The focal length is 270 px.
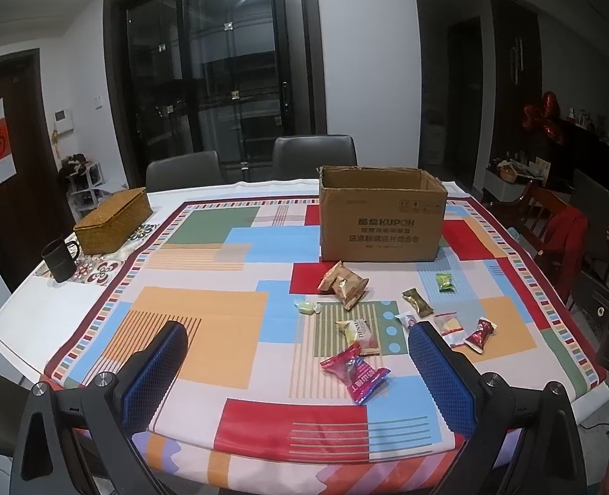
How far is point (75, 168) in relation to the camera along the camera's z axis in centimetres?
145.3

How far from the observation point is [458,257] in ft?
1.66

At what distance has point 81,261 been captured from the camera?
1.919 feet

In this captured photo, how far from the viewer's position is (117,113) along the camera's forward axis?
4.815 ft

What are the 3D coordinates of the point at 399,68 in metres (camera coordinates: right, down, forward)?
(0.568, -1.057, 1.259)

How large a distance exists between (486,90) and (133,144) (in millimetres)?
3358

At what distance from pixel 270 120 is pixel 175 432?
173.6 centimetres

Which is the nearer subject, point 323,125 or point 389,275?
point 389,275

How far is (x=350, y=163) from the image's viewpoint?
1137 millimetres

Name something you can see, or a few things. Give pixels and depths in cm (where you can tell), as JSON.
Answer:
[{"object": "woven lidded basket", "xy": [112, 221], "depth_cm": 59.6}, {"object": "pink packet", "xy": [355, 371], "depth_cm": 29.6}, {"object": "black mug", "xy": [59, 258]}, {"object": "patterned tablecloth", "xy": [197, 312], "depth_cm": 42.6}, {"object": "open cardboard box", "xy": [382, 222], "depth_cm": 46.1}]

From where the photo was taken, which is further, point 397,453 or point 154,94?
point 154,94

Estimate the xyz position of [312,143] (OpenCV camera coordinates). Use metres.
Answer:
(0.038, -0.467, 1.142)

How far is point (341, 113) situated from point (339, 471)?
1631mm

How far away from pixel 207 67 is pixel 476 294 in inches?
74.19

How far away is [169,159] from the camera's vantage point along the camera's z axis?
1.02 meters

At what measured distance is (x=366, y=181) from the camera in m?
0.57

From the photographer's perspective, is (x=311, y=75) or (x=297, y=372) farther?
(x=311, y=75)

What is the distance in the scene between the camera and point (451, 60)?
8.212 ft
